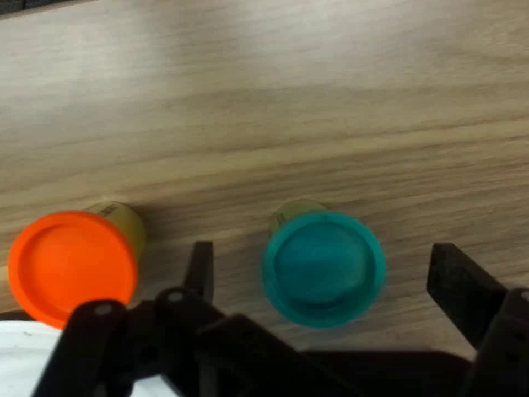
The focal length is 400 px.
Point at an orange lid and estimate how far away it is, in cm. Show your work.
Location: (71, 263)
Endpoints: (11, 288), (128, 243)
Size in pixels = sqrt((128 - 11)**2 + (288 - 243)**2) = 125 px
Physical size ~ 5.1 cm
Depth = focal length * physical size / size in pixels = 400 * 5.1 / 125 = 16.3 cm
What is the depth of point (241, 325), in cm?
9.5
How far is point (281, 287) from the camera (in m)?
0.170
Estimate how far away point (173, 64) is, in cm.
19.9
